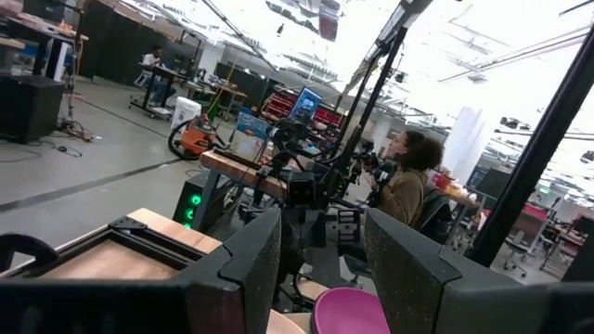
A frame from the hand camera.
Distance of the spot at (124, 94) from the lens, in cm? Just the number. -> 612.6
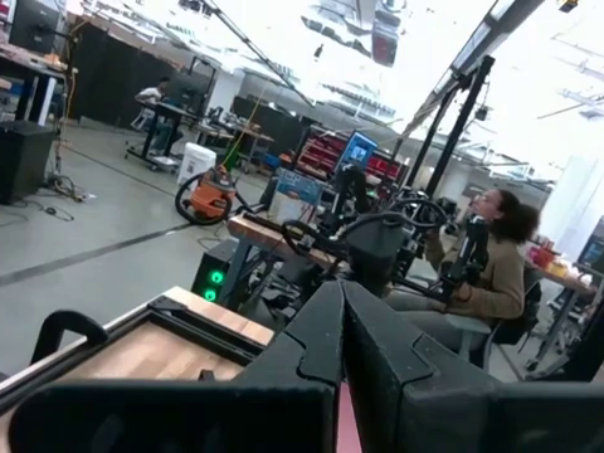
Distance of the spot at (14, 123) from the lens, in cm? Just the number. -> 322.9
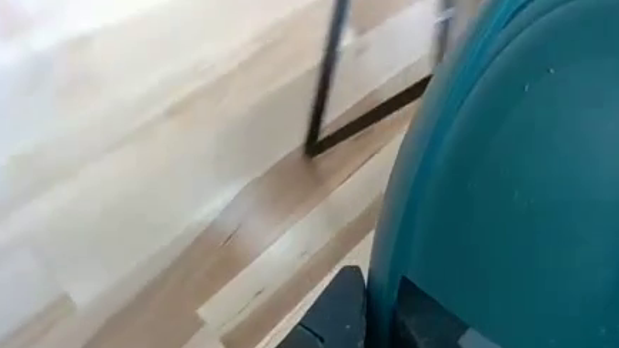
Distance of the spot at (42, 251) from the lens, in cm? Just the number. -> 25.8
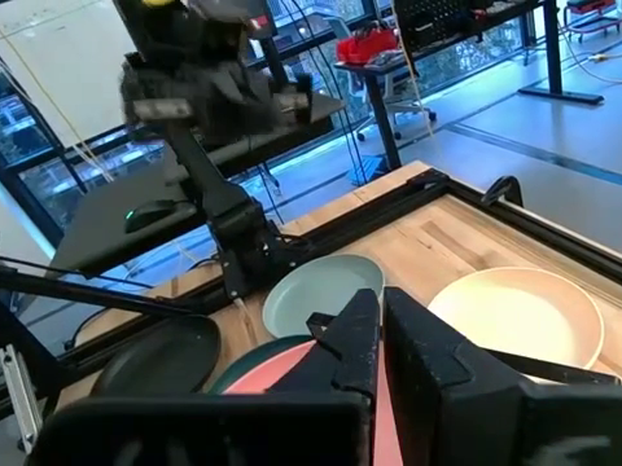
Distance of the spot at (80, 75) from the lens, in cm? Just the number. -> 275.7
